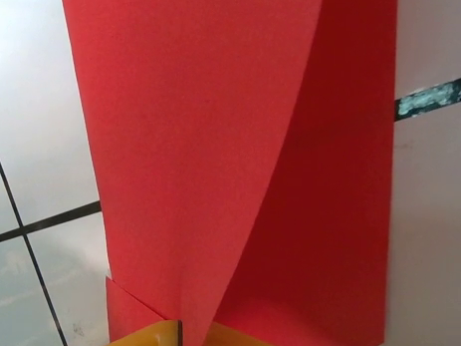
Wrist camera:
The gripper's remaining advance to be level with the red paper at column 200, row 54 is 3.4 centimeters.
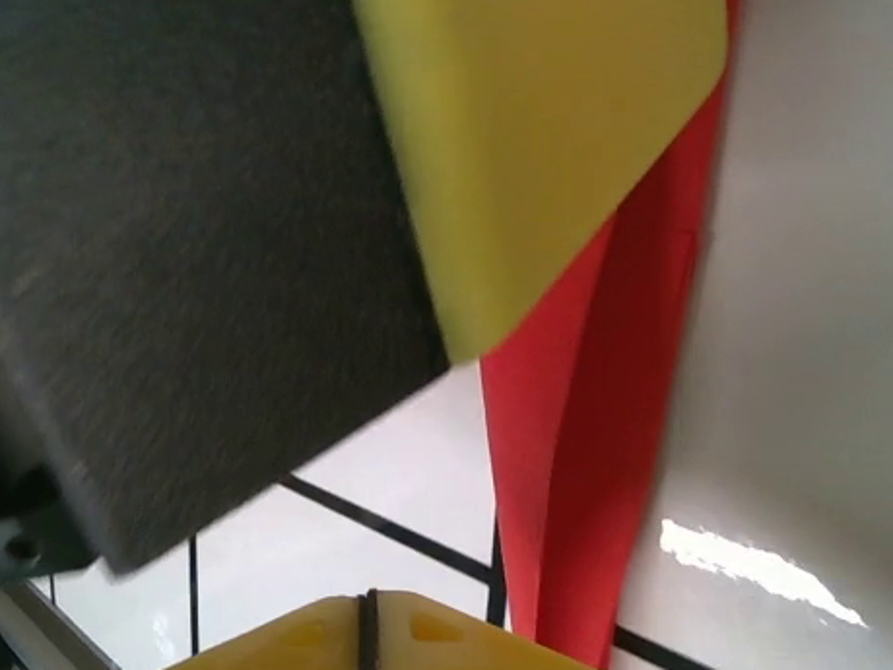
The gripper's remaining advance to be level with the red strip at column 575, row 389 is 3.8 centimeters.
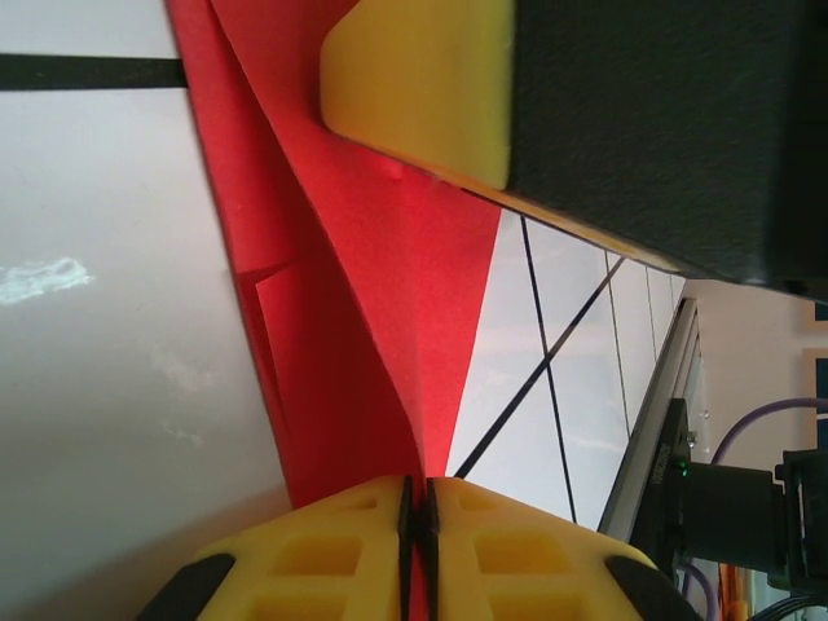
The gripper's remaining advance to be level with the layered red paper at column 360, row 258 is 2.5 centimeters.
